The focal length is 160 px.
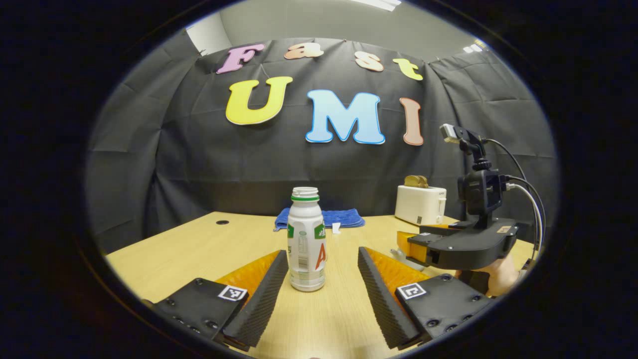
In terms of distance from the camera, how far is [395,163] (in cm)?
64.8

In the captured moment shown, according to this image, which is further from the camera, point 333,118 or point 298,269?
point 333,118

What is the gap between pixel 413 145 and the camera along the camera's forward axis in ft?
2.051

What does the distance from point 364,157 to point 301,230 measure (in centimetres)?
53.3

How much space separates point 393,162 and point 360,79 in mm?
503

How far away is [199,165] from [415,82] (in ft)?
3.995

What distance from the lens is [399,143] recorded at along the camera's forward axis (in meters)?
0.636

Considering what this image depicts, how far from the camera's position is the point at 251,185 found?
622 mm

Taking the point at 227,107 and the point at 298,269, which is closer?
the point at 298,269

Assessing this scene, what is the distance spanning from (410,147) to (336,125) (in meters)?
0.360

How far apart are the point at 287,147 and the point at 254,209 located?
1.049ft

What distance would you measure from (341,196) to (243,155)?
459 mm

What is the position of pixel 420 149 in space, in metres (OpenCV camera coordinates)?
(0.479, -0.171, 0.630)

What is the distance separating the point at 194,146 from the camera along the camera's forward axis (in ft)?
1.919

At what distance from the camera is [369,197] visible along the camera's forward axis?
652mm

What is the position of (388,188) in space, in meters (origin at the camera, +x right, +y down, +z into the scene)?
(0.303, 0.034, 0.656)

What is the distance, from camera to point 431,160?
627 millimetres

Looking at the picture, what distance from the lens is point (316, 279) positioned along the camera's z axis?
20.3cm

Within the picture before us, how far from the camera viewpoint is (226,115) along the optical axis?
58.6cm

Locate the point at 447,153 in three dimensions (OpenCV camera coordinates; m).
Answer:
(0.670, -0.165, 0.620)
